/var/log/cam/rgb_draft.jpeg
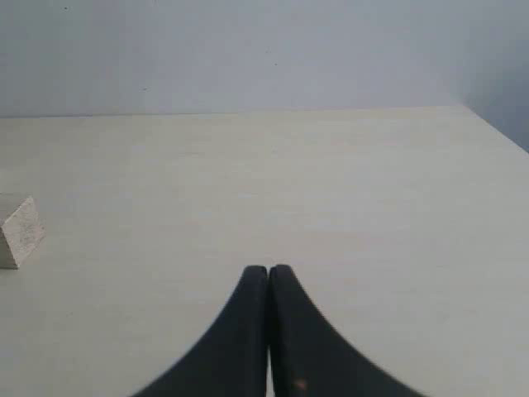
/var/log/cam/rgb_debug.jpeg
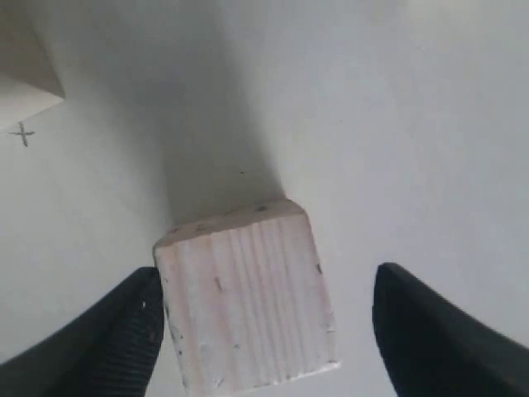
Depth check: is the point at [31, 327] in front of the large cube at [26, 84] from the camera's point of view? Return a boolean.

False

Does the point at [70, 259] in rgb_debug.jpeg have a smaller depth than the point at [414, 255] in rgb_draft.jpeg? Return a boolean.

True

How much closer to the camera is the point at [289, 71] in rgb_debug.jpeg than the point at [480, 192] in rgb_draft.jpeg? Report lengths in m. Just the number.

0.329

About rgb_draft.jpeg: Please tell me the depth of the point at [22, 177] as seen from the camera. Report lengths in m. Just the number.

0.514

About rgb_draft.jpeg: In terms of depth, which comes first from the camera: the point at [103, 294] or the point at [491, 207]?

point at [103, 294]

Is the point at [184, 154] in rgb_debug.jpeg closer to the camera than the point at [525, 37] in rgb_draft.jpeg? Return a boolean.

True

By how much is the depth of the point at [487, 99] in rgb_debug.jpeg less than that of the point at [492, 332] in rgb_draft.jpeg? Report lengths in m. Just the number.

0.151

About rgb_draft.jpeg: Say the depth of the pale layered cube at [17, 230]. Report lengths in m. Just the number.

0.377

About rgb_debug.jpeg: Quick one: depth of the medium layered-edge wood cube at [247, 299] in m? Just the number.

0.121

